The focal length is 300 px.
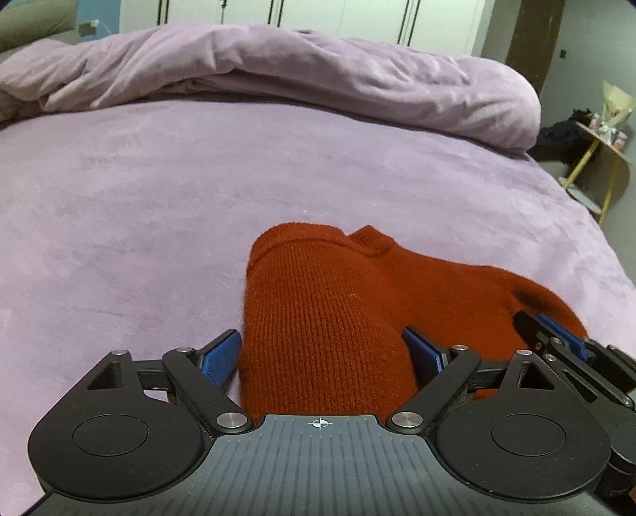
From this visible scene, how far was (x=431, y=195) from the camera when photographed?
0.30 metres

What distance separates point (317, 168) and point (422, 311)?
0.661 feet

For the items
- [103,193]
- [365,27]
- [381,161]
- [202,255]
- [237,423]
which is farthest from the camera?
[365,27]

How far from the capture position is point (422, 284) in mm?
185

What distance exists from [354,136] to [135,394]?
41.6 cm

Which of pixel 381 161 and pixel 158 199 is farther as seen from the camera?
pixel 381 161

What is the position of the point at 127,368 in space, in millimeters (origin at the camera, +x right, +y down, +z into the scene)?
(-61, 34, 76)

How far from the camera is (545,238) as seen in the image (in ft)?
0.93

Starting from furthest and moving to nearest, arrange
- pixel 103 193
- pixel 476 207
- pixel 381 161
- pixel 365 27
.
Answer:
pixel 365 27
pixel 381 161
pixel 476 207
pixel 103 193

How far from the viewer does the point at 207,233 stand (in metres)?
0.21

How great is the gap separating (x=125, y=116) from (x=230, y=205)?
15.37 inches

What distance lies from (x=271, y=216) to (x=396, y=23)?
1786 millimetres

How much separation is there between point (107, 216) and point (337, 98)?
439 millimetres

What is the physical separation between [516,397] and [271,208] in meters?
0.22

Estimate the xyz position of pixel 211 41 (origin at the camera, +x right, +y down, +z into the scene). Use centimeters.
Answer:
(-20.7, -42.8, 43.0)

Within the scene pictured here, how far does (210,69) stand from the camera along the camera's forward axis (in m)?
0.46

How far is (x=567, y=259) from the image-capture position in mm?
258

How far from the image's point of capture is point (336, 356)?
10.6 cm

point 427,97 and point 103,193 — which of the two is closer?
point 103,193

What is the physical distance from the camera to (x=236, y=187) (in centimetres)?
26.0

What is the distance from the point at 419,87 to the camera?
49.0cm

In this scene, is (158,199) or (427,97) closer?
(158,199)

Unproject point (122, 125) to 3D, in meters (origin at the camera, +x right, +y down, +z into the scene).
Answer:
(-0.321, -0.226, 0.372)
